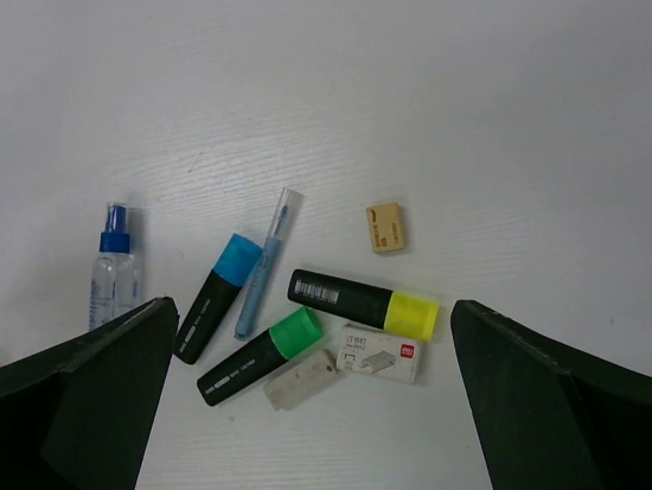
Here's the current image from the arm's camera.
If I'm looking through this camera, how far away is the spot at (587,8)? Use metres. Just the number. 0.314
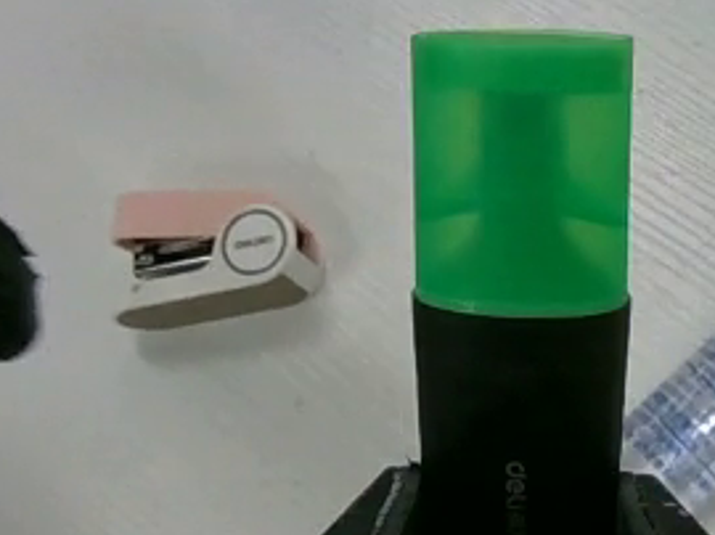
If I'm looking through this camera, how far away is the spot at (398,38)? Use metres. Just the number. 0.357
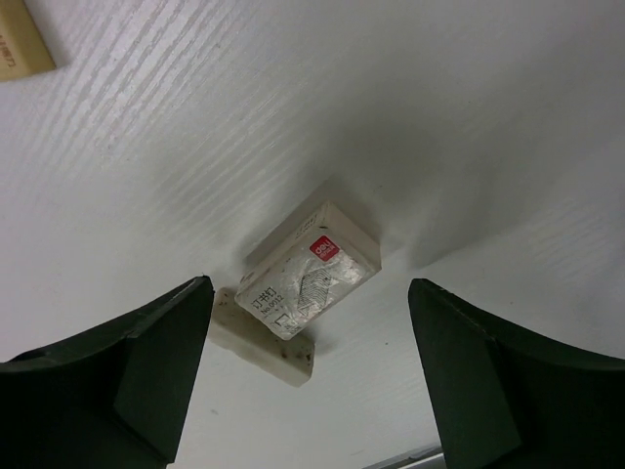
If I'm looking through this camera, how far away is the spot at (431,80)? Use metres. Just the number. 0.119
